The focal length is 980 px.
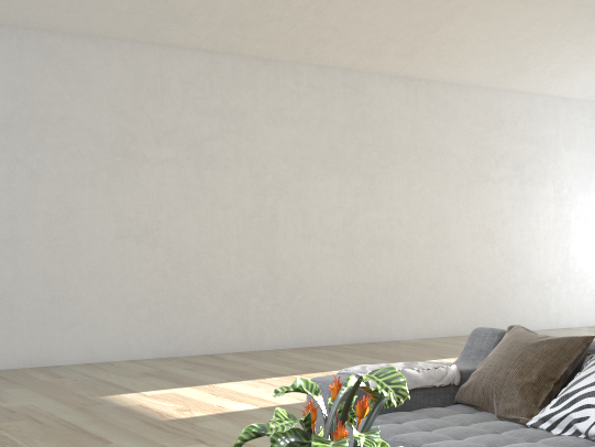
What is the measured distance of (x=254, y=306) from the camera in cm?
940

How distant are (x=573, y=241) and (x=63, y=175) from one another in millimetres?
6095

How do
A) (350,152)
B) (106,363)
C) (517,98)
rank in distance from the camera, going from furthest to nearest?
(517,98) > (350,152) > (106,363)

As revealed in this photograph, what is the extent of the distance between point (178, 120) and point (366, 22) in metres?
1.94

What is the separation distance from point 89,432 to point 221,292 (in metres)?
3.76

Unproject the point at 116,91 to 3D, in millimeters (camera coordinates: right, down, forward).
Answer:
(-1536, -1118, 8781)

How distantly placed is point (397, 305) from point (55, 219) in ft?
11.8

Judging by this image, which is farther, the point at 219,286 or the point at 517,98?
the point at 517,98

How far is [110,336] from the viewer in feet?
28.6

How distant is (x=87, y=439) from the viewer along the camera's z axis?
5316mm

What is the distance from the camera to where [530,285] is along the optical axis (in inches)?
441

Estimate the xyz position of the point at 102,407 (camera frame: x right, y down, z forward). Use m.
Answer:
(-1.22, 1.17, 6.32)

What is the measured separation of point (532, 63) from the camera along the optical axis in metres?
10.5

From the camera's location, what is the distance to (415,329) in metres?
10.3

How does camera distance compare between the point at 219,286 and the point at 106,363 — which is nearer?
the point at 106,363

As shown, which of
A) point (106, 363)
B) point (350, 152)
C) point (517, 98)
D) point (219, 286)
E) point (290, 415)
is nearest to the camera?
point (290, 415)

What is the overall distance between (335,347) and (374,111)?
245cm

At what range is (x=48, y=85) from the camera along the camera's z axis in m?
8.50

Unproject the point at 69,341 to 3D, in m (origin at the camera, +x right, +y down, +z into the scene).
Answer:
(-1.91, 1.01, 8.54)

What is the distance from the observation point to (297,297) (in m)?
9.63

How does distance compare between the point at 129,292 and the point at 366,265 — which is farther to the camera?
the point at 366,265

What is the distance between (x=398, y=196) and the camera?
10253 millimetres

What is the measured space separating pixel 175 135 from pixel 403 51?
2.44 meters
